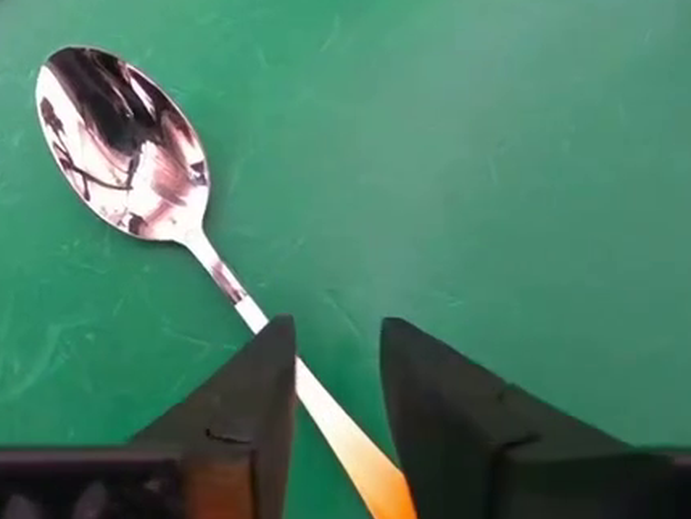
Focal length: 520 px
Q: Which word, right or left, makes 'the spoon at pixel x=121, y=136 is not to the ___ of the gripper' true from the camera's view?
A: right
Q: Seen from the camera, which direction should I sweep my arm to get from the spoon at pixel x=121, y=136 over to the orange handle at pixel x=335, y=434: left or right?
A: right
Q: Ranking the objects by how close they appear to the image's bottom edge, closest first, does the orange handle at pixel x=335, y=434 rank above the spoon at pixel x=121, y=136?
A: yes
